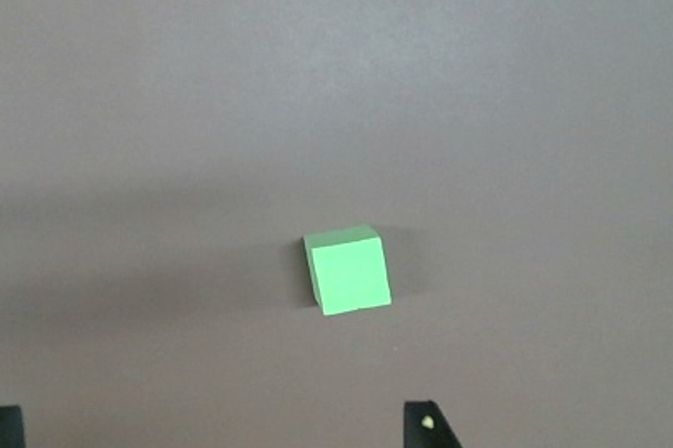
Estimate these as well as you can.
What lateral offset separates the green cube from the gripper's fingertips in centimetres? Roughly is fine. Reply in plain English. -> Lining my fingers up with the green cube takes a sideways move of 9 centimetres to the right.
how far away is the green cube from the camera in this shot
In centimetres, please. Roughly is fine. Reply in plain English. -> By my estimate, the green cube is 54 centimetres from the camera.
